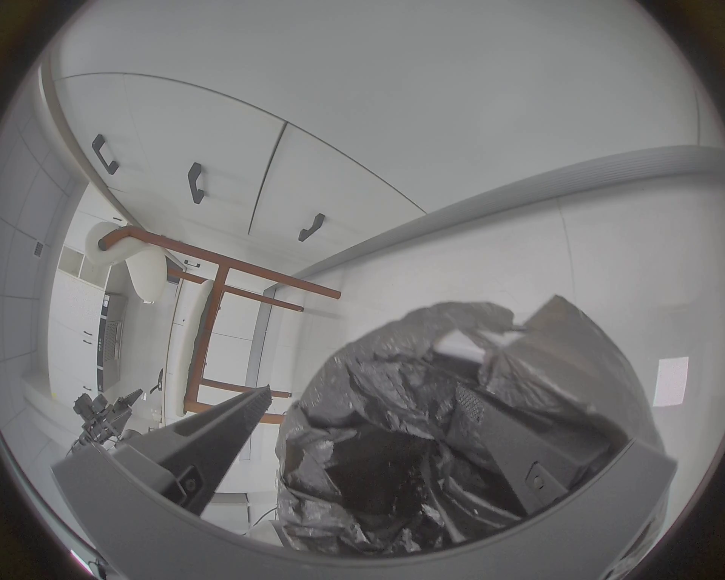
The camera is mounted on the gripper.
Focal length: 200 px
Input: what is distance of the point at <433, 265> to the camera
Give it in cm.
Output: 38.3 centimetres
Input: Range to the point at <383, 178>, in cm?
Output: 22.0 centimetres
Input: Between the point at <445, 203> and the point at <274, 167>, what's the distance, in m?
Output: 0.235 metres
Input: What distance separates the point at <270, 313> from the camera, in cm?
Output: 159.2 centimetres
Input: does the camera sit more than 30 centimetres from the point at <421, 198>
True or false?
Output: false
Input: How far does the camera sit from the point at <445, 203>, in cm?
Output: 24.1 centimetres
